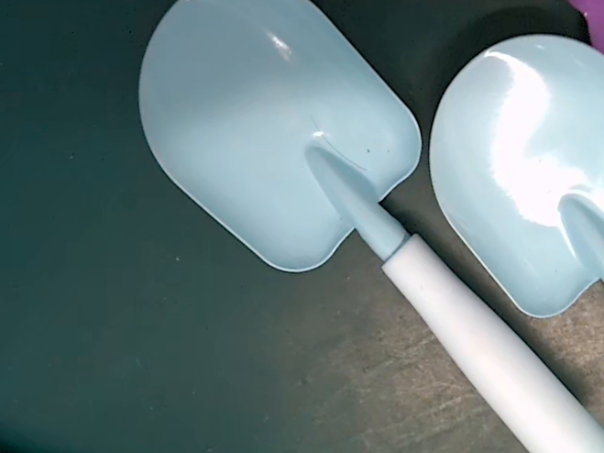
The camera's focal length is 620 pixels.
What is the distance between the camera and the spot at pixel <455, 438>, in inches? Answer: 9.5 in from the camera.
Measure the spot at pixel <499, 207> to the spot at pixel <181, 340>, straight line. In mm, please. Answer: It comes to 133 mm.
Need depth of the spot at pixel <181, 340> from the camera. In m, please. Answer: Close to 0.256 m.
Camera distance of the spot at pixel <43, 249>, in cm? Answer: Maybe 25.8 cm.
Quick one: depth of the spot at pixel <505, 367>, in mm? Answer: About 206 mm from the camera.
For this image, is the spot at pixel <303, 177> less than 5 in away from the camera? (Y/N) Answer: N
